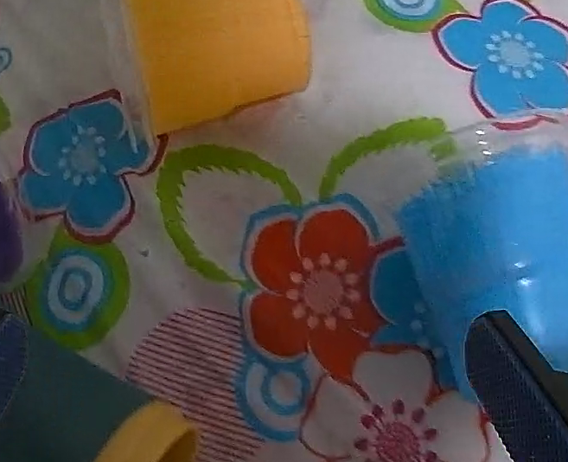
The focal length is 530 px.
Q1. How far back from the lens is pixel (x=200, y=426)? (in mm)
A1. Looks like 188 mm.

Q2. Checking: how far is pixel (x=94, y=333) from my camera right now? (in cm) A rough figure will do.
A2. Looks like 20 cm.

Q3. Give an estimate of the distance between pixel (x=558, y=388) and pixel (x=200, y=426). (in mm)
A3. I'd say 138 mm.

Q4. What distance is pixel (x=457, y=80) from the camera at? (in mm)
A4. Its depth is about 243 mm.

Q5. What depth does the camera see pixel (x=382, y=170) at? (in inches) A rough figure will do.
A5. 9 in from the camera.

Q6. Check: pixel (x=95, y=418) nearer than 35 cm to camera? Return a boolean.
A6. True

